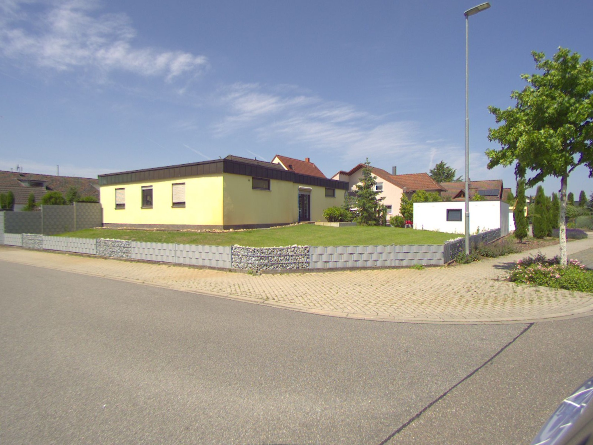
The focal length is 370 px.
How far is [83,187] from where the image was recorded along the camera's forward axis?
52513mm

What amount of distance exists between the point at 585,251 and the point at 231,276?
15.4 meters

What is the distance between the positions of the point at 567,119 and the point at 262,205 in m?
14.9

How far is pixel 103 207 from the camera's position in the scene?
2480 centimetres

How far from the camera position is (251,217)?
66.8ft

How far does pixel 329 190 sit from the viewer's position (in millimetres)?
29133

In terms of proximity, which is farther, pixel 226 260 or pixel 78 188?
pixel 78 188

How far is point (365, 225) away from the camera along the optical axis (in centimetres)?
2385

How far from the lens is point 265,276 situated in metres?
9.53

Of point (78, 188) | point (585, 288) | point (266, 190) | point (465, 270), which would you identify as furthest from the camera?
point (78, 188)

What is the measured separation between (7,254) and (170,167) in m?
8.74

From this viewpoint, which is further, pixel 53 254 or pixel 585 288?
pixel 53 254

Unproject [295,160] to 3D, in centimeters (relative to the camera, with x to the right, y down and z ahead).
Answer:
(-12, -862, 5312)

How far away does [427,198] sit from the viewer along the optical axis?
2978cm

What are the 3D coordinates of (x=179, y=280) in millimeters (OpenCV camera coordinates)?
(-3062, 1452, 9466)

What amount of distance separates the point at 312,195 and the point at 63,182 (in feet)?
142

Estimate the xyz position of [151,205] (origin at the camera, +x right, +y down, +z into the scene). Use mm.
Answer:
(-8856, -983, 22021)

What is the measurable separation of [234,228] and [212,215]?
133 cm

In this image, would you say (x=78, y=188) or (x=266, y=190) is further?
(x=78, y=188)

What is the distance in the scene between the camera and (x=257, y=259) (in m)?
10.1

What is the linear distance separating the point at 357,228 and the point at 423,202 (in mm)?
10216

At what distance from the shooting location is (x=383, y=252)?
1073 centimetres

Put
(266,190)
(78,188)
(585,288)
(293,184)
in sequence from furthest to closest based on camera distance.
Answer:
1. (78,188)
2. (293,184)
3. (266,190)
4. (585,288)
